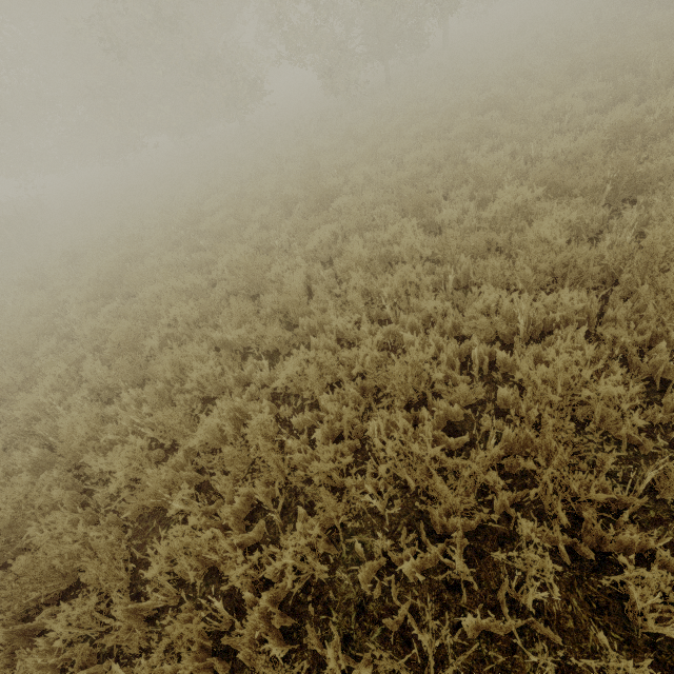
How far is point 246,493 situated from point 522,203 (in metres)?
5.53

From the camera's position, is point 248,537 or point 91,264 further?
point 91,264

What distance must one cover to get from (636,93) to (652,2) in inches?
373

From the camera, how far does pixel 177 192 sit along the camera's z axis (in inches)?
569

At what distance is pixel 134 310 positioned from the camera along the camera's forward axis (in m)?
7.43

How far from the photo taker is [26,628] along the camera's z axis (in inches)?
121

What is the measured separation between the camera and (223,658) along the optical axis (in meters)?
2.61

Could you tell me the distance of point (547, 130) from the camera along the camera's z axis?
24.3 feet

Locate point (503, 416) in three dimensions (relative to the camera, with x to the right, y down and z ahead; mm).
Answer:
(1661, 791, 3354)

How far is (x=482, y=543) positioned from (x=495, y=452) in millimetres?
737

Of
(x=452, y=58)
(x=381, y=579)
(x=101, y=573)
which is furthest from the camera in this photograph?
(x=452, y=58)

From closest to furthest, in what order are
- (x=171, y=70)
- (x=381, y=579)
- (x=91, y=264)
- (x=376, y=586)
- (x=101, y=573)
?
(x=376, y=586) → (x=381, y=579) → (x=101, y=573) → (x=91, y=264) → (x=171, y=70)

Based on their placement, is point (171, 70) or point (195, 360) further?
point (171, 70)

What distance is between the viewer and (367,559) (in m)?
2.81

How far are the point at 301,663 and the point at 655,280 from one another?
4.84m

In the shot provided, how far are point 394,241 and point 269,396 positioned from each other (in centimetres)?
346

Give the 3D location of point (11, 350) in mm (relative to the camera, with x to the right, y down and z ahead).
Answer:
(-6891, 278, 7125)

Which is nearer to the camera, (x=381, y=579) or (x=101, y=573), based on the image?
(x=381, y=579)

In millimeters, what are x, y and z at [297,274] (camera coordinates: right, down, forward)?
(-679, -1077, 5793)

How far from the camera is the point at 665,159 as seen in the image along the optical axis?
4.79m

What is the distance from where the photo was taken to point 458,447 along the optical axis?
3236 millimetres

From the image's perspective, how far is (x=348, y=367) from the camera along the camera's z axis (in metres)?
4.19

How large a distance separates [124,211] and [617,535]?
16520 millimetres
